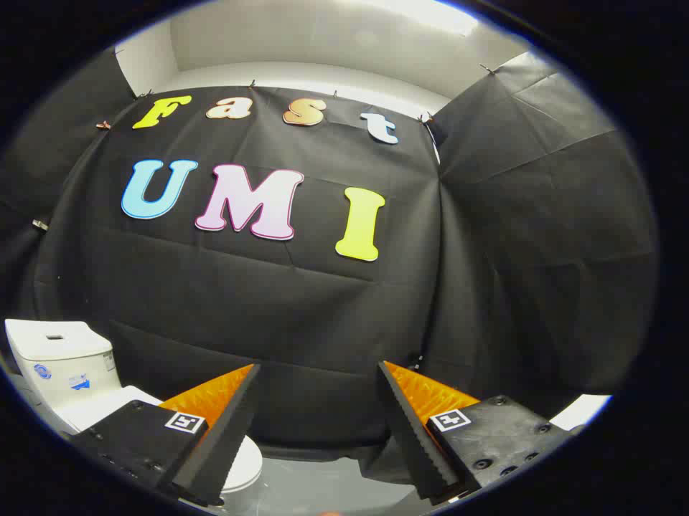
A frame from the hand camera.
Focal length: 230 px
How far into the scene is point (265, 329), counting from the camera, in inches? Looks like 26.6in.
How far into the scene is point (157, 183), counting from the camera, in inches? Looks like 26.7in.
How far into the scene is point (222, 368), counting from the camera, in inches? Looks like 23.9in.
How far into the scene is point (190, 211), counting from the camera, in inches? Looks like 27.3in.
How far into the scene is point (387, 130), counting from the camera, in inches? Looks like 39.1in.
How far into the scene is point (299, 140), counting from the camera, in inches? Looks like 34.0in.
